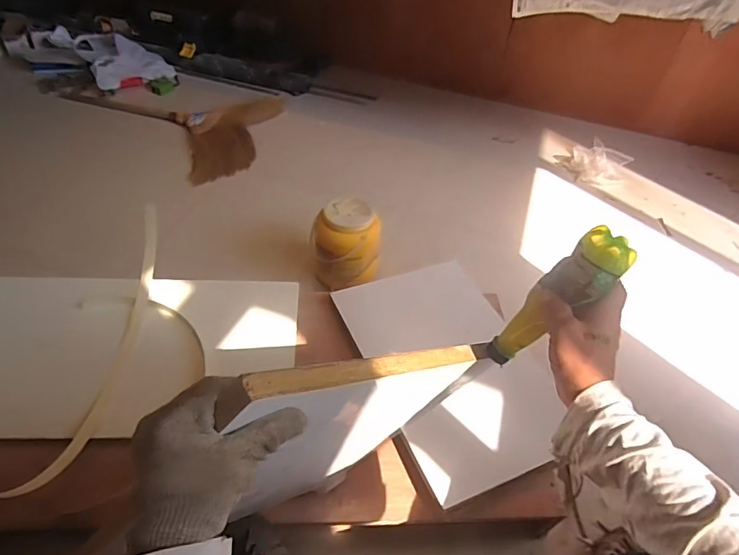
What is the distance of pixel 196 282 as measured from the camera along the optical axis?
0.994 m

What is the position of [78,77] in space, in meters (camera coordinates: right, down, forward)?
(-1.066, -0.734, 1.707)

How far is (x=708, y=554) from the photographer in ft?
1.102

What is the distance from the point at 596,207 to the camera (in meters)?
1.469

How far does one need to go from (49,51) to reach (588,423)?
6.979 feet

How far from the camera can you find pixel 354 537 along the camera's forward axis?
83.5 centimetres

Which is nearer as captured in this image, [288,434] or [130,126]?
[288,434]

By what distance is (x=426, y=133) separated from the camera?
5.856ft

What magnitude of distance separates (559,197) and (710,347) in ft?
2.124

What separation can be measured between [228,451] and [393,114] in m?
1.701

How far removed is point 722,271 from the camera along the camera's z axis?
4.570ft

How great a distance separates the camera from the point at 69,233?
4.700 ft

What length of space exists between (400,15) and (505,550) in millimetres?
1739

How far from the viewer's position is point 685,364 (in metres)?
1.545

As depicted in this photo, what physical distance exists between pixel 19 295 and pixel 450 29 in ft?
5.451

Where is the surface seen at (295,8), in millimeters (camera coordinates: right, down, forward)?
(-266, -963, 1689)

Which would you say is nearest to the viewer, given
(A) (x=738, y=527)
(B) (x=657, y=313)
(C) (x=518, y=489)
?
(A) (x=738, y=527)

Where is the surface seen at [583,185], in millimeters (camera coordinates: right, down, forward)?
(725, -312, 1627)

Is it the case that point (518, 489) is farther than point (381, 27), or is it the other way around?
point (381, 27)

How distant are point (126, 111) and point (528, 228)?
143.7cm

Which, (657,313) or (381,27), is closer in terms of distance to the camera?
(657,313)

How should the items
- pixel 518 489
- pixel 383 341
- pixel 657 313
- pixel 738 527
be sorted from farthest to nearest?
pixel 657 313 > pixel 383 341 > pixel 518 489 > pixel 738 527

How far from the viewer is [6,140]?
1.571 metres
